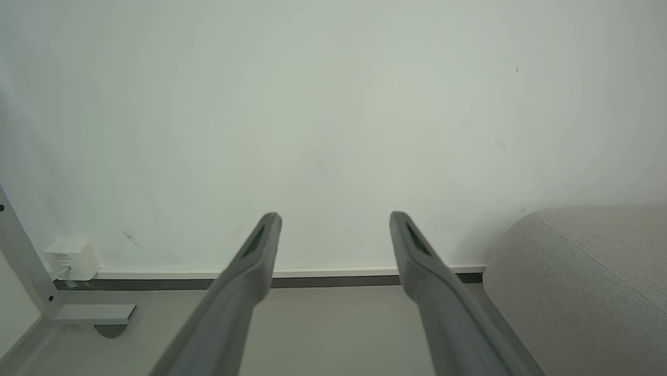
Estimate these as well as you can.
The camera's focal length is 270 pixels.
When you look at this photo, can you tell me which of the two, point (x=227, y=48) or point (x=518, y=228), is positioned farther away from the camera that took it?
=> Point (x=518, y=228) is further.
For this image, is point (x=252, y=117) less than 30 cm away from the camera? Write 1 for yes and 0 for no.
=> 0
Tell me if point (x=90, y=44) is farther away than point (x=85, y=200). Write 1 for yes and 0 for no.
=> 0
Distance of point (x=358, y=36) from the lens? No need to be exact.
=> It's roughly 51 cm from the lens.
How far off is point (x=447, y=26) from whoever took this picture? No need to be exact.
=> Approximately 52 cm.
